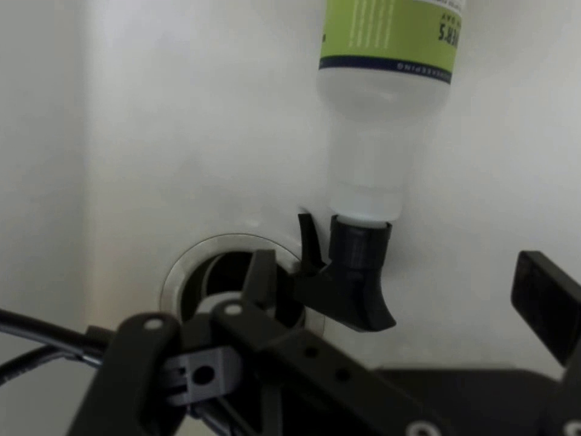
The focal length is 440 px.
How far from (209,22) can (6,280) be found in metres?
0.199

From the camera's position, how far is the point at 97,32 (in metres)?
0.278

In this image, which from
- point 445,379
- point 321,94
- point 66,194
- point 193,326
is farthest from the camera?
point 66,194

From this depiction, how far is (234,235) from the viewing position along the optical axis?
0.298 metres

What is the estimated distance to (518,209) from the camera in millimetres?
266

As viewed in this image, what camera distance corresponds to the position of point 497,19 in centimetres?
24.9

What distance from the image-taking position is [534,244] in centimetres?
26.8

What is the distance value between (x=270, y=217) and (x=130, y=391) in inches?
8.18

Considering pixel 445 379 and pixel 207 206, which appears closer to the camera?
pixel 445 379

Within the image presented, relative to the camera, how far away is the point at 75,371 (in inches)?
12.25

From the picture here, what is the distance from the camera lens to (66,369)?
0.308m

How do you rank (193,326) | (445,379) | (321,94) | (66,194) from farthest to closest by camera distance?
(66,194) → (321,94) → (193,326) → (445,379)

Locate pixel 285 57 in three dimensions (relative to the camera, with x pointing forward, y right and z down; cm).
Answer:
(27.2, -0.3, -9.8)

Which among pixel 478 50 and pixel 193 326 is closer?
pixel 193 326

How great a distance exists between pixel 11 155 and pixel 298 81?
0.557 feet

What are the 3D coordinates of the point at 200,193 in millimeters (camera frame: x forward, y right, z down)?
(296, -59, -16)

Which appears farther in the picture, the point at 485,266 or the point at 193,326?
the point at 485,266

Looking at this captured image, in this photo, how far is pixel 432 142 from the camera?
267mm

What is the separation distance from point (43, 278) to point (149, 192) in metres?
0.084

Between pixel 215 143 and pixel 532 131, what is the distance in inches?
7.63

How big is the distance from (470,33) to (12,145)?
0.876 feet

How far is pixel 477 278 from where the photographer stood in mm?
277

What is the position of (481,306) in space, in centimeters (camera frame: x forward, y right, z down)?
(28.0, 12.3, 5.7)
